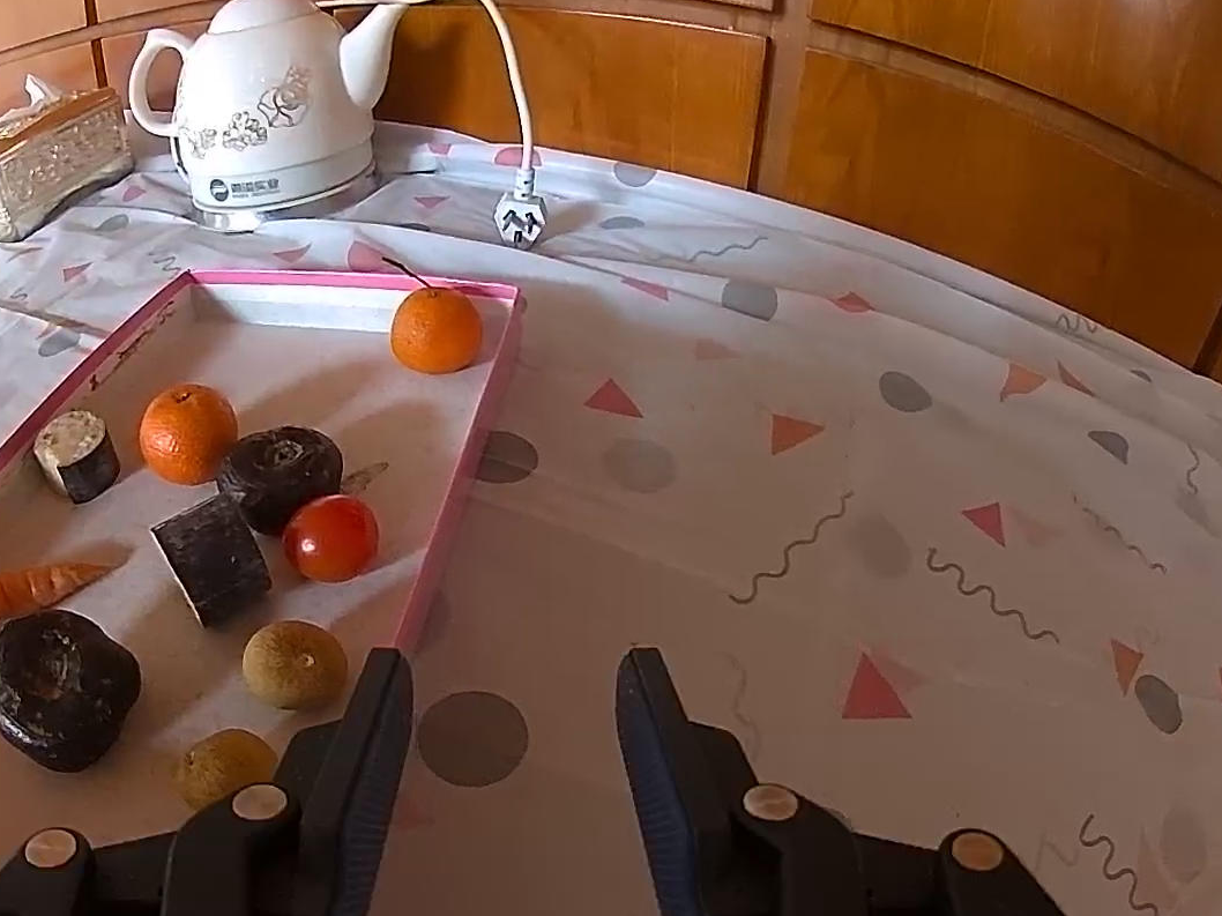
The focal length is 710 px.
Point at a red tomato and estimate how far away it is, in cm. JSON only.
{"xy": [332, 540], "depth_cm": 21.6}
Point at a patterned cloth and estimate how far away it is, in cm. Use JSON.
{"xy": [974, 560], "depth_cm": 25.1}
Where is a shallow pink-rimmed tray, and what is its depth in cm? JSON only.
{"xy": [293, 347], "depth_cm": 33.7}
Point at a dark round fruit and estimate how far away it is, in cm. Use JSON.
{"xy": [62, 685], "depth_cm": 16.6}
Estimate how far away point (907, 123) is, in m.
0.379
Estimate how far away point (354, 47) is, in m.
0.427
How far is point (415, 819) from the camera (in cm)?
17.2
